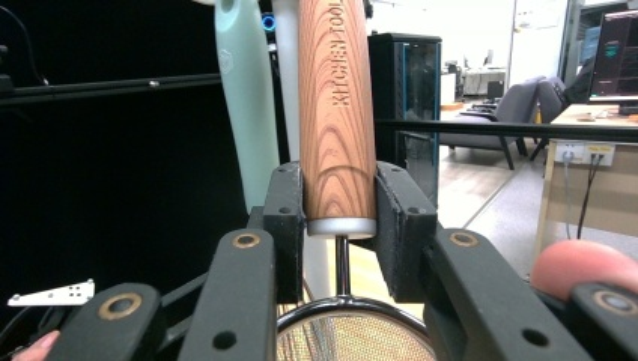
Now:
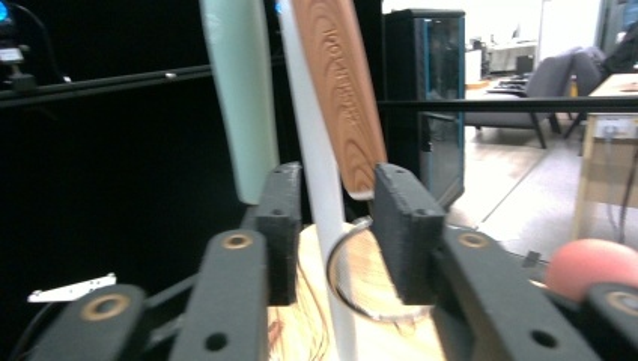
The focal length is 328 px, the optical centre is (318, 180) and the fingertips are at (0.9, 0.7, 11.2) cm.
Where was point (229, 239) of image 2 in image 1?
[239, 238]
